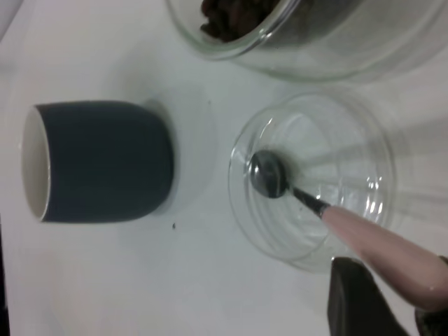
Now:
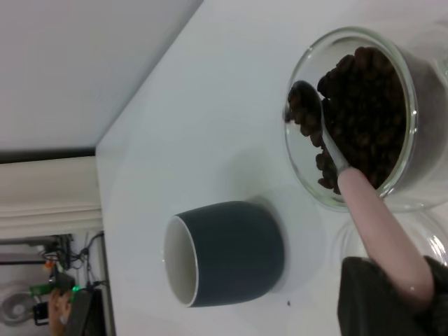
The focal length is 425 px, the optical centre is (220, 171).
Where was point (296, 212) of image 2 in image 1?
[190, 115]
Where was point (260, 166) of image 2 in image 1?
[155, 59]
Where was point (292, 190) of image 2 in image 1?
[188, 88]
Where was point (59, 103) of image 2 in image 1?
out of view
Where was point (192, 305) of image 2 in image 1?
[45, 219]
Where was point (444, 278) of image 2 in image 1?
on the gripper
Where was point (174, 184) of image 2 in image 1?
[64, 92]
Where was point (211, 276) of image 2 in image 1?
[68, 184]
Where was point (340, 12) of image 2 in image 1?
out of view
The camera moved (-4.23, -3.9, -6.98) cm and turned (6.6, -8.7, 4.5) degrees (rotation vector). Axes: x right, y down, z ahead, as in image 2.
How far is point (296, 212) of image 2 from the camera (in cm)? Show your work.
Same point in image 1: (190, 115)
Lens distortion: small
With the camera's turn undone = (190, 115) rotated by (-6.6, 8.7, -4.5) degrees = (252, 164)
Disparity in y = 164 - 212 = -48 px
Pixels from centre = 164 - 171 = -7 px
Depth = (focal length * move down - pixels from centre * move ahead) / disparity = (425 * (-3.9) - (-7) * (-6.98)) / (-48) = (-1657.5 - 48.86) / (-48) = -1706.36 / (-48) = 35.5 cm
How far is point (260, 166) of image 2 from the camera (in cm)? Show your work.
Same point in image 1: (155, 59)
Lens distortion: small
With the camera's turn undone = (155, 59) rotated by (-6.6, 8.7, -4.5) degrees = (214, 114)
Disparity in y = 114 - 166 = -52 px
Pixels from centre = 114 - 171 = -57 px
Depth = (focal length * move down - pixels from centre * move ahead) / disparity = (425 * (-3.9) - (-57) * (-6.98)) / (-52) = (-1657.5 - 397.86) / (-52) = -2055.36 / (-52) = 39.5 cm
